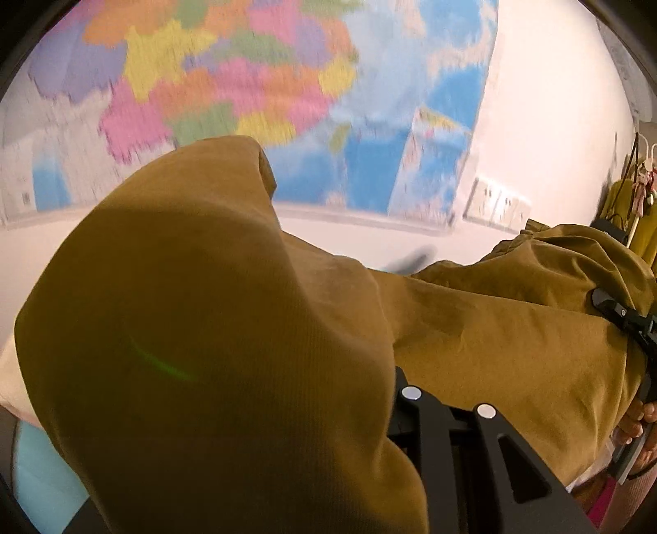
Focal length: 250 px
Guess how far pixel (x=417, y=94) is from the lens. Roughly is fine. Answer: 30 centimetres
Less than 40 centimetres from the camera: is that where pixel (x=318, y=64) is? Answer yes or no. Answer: Yes
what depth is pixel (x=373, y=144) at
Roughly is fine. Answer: 34 centimetres
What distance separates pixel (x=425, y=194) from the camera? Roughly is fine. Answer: 41 centimetres
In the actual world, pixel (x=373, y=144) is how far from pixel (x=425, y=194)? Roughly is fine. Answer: 14 centimetres
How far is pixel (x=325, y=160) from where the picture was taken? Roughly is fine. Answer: 34 centimetres
